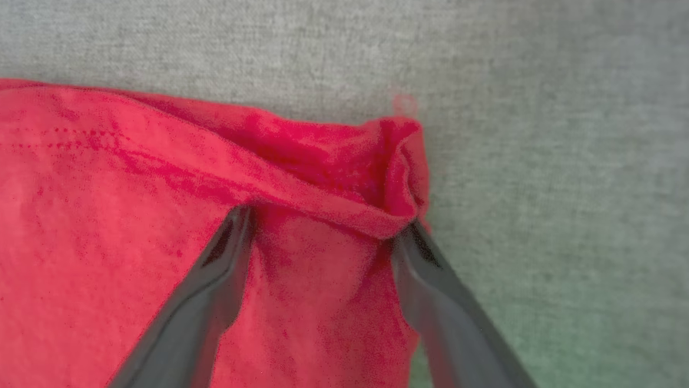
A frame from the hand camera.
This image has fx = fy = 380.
How far is it from the point at column 482, row 368 over to the red hem located at column 362, row 175?
[A] 1.1 cm
[B] 10.0 cm
[C] 2.3 cm
[D] 4.8 cm
=> D
Estimate the camera's range to the red hem located at column 362, row 175.
[A] 9.3 cm
[B] 5.8 cm
[C] 3.6 cm
=> A
Between the point at column 552, row 352 and the point at column 449, row 145, how far is it?
[A] 5.5 cm
[B] 2.2 cm
[C] 3.5 cm
=> A
distance camera the point at column 552, row 352
[A] 9.1 cm
[B] 15.5 cm
=> A
Give an estimate of the distance between the point at column 433, row 266 and the point at column 210, row 32.
[A] 5.5 cm
[B] 8.3 cm
=> B
Not the pixel distance, the real one: how far is the point at column 343, row 346 from the point at column 462, row 275?
[A] 7.2 cm
[B] 3.5 cm
=> B
The point at column 482, row 368 — depth?
[A] 6.6 cm
[B] 3.8 cm
=> A
